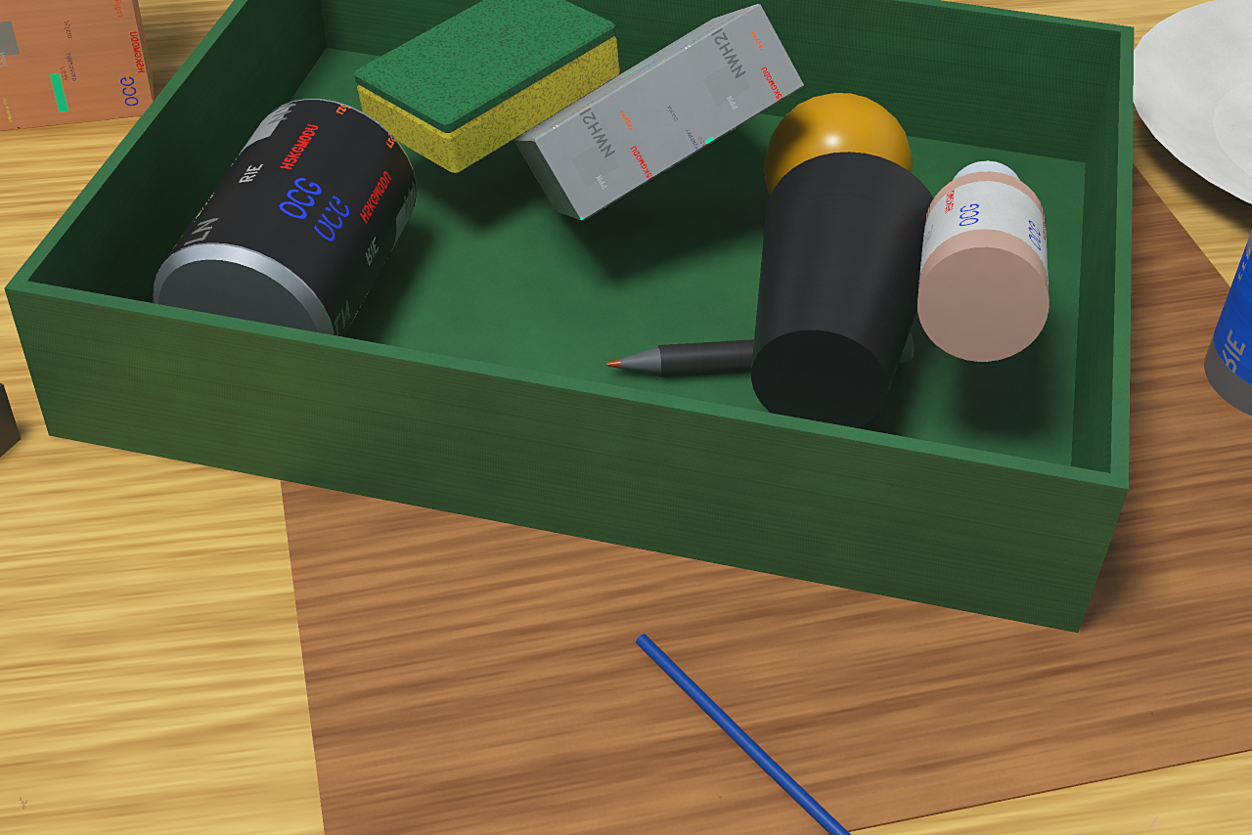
1. How much distance separates the camera from the cup at (837, 286)?
Around 0.614 metres.
2. Please report the distance between the lens and the bottle at (984, 265).
Around 0.584 metres.
3. Guess how far the can at (295, 222) is from the lens.
Around 0.629 metres.
4. How far away from the viewer does the spot at (79, 783) sit?
Around 0.533 metres.
